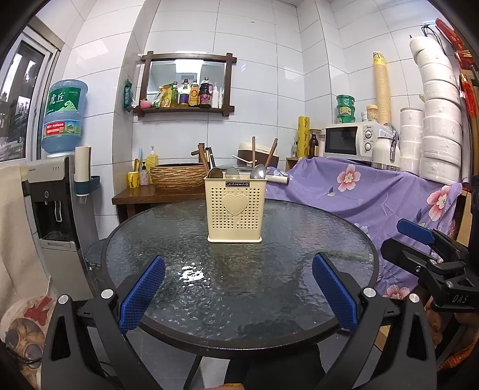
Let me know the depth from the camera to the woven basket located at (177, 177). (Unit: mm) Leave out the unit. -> 953
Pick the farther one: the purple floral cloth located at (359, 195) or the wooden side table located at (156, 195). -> wooden side table
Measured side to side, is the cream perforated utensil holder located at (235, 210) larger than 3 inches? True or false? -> True
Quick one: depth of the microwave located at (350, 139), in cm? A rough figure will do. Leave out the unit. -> 97
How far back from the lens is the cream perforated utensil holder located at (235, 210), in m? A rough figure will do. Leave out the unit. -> 0.42
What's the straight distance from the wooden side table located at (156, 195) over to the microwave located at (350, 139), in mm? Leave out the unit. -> 1215
